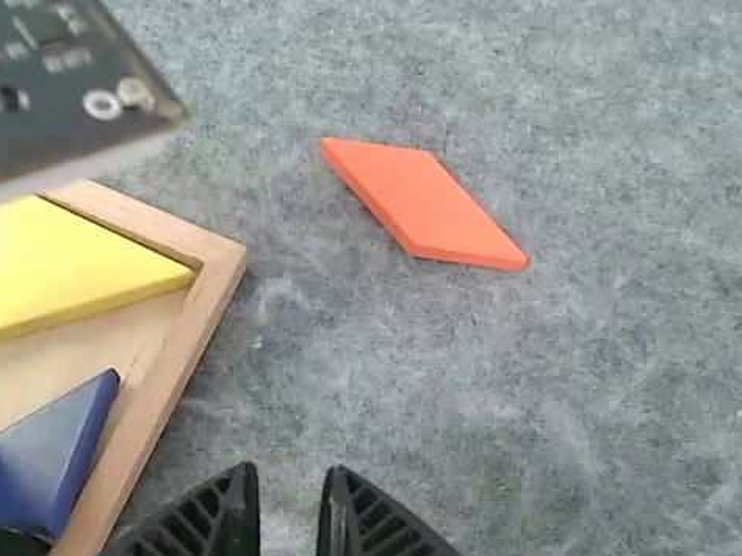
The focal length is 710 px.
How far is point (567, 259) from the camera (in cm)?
22.5
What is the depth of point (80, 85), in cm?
8.5
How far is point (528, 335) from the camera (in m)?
0.22
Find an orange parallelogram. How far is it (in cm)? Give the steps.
Location: (421, 199)
Edge pixels: (390, 233), (452, 175)
Apparent size = √((452 − 390)² + (233 − 175)²) = 85 px
Physical size ≈ 2.8 cm
Depth = focal length × physical size ÷ apparent size = 710 × 2.8 ÷ 85 = 23.4 cm
